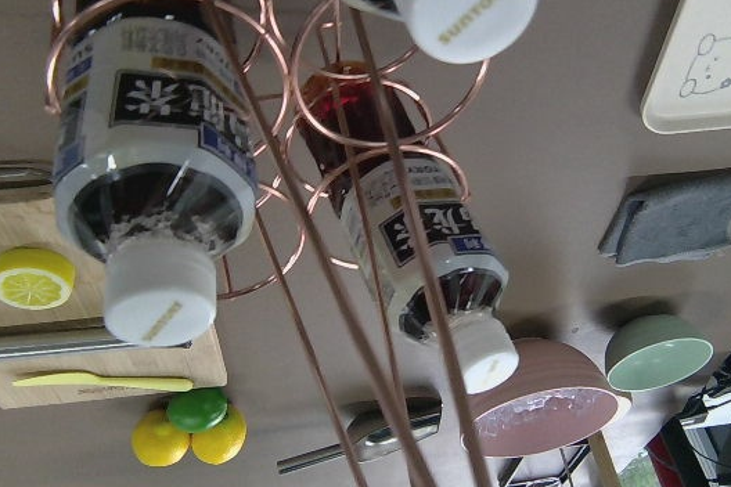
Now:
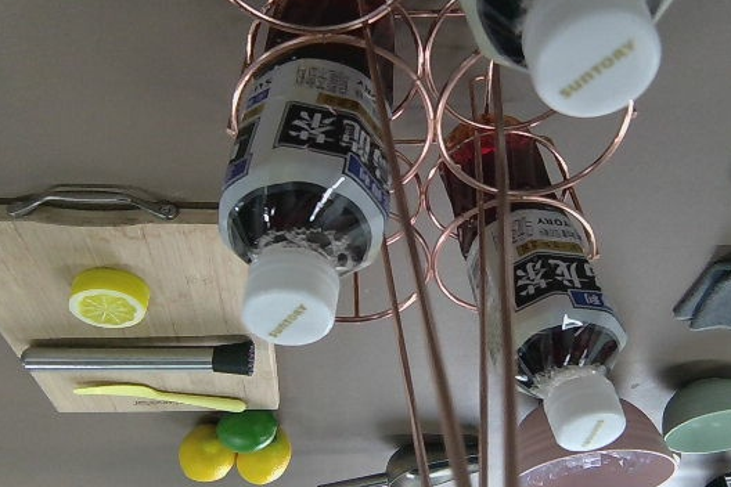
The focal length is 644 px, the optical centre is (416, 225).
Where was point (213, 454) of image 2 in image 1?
[166, 437]
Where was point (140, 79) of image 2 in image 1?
[30, 45]
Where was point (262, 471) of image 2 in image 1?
[218, 449]
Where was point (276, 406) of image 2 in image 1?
[224, 382]
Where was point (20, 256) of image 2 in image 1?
out of view
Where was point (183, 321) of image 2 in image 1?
hidden
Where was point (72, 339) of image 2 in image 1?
[2, 328]
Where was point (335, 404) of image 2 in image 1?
[284, 376]
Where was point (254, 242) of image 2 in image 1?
moved
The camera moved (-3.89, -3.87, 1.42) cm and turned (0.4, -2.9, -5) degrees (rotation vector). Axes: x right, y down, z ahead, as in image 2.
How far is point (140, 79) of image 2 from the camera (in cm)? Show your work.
Same point in image 1: (30, 45)
Lens distortion: small
With the camera's turn undone = (30, 45) rotated by (-0.4, 2.9, 5) degrees = (90, 24)
Disparity in y = 24 - 79 = -55 px
Pixels from centre = 24 - 225 = -201 px
Depth = (focal length * move down - pixels from centre * move ahead) / disparity = (644 * (-3.87) - (-201) * 1.42) / (-55) = (-2492.28 - (-285.42)) / (-55) = -2206.86 / (-55) = 40.1 cm
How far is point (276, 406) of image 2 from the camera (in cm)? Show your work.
Same point in image 1: (224, 382)
Lens distortion: small
With the camera's turn undone = (224, 382) rotated by (-0.4, 2.9, 5) degrees = (246, 369)
Disparity in y = 369 - 406 = -37 px
Pixels from centre = 369 - 225 = 144 px
Depth = (focal length * move down - pixels from centre * move ahead) / disparity = (644 * (-3.87) - 144 * 1.42) / (-37) = (-2492.28 - 204.48) / (-37) = -2696.76 / (-37) = 72.9 cm
